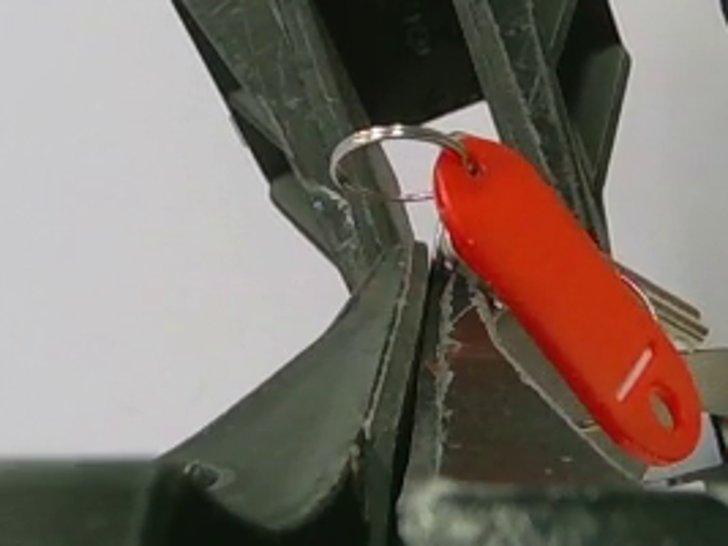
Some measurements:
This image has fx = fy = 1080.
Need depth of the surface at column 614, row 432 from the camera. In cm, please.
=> Around 12.8 cm.
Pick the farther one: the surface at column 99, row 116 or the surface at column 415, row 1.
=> The surface at column 99, row 116 is the farther one.
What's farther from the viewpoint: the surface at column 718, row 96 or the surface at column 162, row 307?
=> The surface at column 162, row 307 is farther.
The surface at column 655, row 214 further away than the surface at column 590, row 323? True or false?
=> true
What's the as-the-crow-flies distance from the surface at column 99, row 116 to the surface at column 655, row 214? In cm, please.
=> It comes to 41.0 cm.
